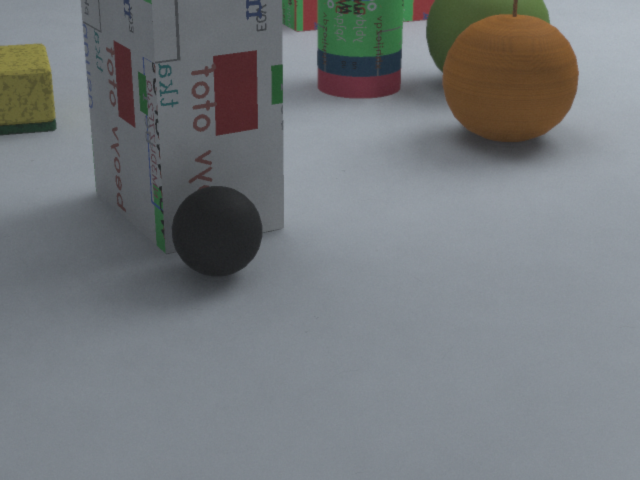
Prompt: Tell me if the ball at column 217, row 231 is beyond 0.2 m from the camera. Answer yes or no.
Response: yes

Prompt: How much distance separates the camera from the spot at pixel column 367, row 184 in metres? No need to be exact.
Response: Roughly 0.60 m.

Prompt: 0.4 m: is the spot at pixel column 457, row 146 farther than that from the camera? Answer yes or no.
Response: yes

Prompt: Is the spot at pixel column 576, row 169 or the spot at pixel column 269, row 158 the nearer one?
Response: I'd say the spot at pixel column 269, row 158.

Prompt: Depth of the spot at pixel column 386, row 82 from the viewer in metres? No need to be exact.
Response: Looks like 0.75 m.

